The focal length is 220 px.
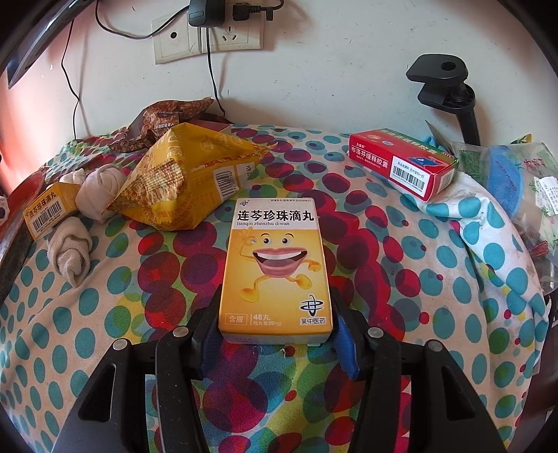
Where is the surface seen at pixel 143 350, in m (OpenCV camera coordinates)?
(-0.056, 0.048, 0.063)

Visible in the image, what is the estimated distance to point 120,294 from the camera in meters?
0.141

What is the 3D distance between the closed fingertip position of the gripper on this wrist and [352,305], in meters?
0.060

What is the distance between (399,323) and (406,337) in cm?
1.3

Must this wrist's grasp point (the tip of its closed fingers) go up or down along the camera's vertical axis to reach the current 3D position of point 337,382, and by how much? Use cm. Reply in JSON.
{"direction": "down", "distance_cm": 6.3}

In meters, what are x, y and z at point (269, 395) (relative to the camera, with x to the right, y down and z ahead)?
(-0.008, 0.104, 0.107)

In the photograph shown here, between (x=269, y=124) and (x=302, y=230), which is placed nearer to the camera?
(x=302, y=230)

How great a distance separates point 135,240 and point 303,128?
315 millimetres

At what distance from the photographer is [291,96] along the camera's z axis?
30.6 cm

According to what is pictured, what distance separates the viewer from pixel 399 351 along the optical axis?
0.201 ft

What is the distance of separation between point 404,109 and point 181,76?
39.7cm

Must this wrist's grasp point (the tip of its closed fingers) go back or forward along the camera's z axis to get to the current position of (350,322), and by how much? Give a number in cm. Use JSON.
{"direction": "back", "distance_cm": 4.7}

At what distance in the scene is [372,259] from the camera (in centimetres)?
17.9

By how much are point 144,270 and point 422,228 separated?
0.955 ft

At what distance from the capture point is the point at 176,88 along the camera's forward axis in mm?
281

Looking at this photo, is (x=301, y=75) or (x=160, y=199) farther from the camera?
(x=301, y=75)

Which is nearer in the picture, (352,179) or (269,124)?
(352,179)

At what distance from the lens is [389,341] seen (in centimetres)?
6.7

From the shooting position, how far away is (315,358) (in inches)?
4.85

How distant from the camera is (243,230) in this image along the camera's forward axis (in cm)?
12.2

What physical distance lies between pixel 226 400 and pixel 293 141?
1.079 feet

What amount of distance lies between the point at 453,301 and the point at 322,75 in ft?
1.176

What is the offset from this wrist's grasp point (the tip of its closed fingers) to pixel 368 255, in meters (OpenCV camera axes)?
(0.077, -0.016, 0.052)

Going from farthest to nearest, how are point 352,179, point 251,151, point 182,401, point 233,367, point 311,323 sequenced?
1. point 352,179
2. point 251,151
3. point 233,367
4. point 311,323
5. point 182,401

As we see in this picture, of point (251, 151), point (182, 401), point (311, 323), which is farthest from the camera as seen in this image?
point (251, 151)

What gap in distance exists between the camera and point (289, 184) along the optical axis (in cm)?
23.8

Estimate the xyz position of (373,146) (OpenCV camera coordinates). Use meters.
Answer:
(0.115, -0.109, 0.236)
